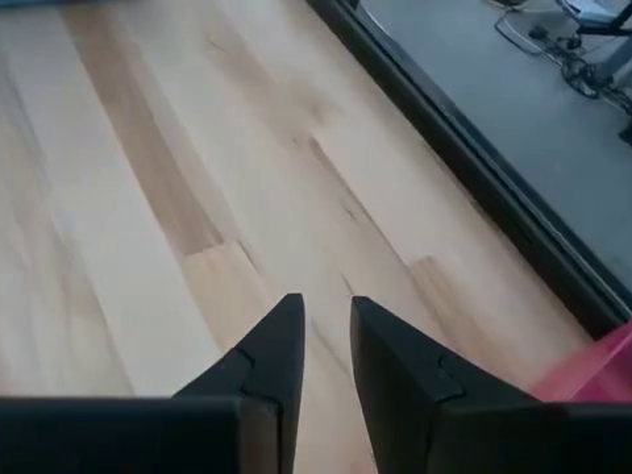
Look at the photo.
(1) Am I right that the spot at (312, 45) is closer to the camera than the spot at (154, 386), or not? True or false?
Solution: False.
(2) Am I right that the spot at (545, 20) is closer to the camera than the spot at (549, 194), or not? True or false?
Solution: False.
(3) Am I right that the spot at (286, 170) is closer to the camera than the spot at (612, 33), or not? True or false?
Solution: True.
